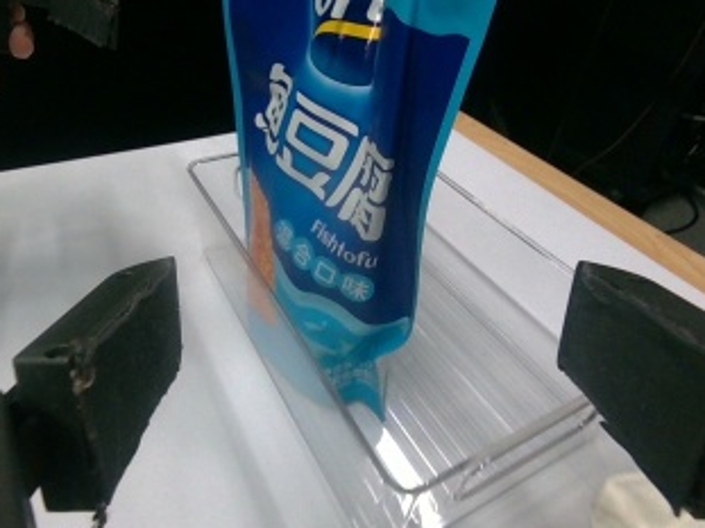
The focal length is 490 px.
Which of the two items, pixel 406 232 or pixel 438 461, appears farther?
pixel 438 461

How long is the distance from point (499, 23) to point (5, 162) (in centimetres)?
136.6

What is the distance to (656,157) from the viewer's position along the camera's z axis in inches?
57.43

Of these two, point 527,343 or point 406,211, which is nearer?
point 406,211

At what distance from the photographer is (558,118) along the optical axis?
5.159 feet

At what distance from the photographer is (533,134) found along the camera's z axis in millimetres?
1639

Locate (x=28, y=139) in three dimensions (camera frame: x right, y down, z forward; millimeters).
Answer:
(-718, -277, 1041)

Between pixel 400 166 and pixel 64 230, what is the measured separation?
32.5 cm

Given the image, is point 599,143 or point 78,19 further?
point 599,143

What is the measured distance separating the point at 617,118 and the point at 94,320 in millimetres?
1679

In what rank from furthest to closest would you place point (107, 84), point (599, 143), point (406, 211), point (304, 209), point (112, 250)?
point (599, 143)
point (107, 84)
point (112, 250)
point (304, 209)
point (406, 211)

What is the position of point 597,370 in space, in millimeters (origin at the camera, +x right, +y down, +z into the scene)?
(42, 19, 88)

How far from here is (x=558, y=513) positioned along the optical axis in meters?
0.25

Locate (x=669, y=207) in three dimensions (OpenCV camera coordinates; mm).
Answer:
(1046, -188, 1690)

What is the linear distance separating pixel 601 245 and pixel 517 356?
16.2 centimetres

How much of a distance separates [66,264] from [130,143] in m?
0.85

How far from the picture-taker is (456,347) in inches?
12.85

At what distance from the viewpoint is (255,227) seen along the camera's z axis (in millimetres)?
262

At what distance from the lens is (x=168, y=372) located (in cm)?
7.7

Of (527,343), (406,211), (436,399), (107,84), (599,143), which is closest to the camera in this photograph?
(406,211)

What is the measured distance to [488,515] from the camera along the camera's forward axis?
9.59 inches

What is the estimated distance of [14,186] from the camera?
421 millimetres

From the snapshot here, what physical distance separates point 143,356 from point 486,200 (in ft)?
1.43
